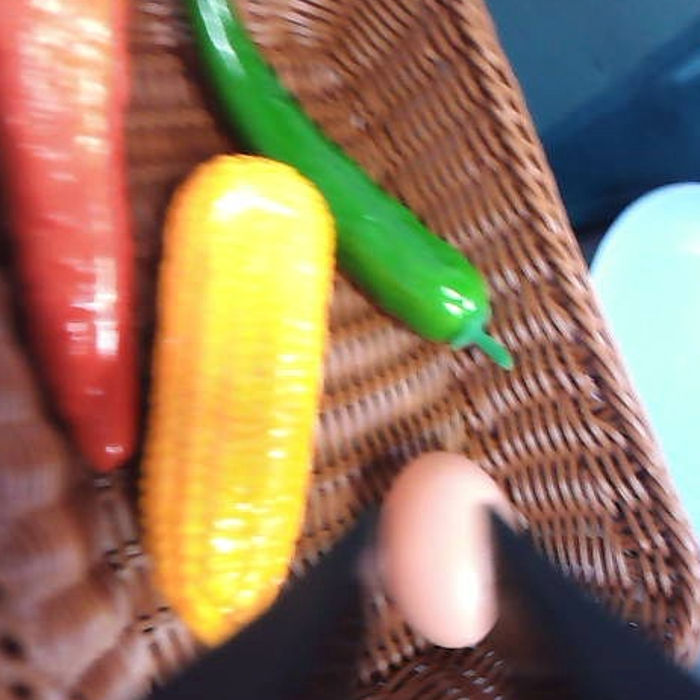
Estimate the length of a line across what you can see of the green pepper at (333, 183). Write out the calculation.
Actual span ~ 14.5 cm
Edges: (192, 25), (488, 357)
Span in pixels = sqrt((488 - 192)**2 + (357 - 25)**2) = 445 px
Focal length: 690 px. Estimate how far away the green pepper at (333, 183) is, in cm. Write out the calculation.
Distance from the camera = focal length * actual span / span in pixels = 690 * 14.5 / 445 = 22.5 cm
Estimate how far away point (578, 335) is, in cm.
24.0
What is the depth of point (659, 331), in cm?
34.1
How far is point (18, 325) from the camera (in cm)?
18.7
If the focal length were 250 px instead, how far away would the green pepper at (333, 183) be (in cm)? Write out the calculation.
Distance from the camera = focal length * actual span / span in pixels = 250 * 14.5 / 445 = 8.1 cm
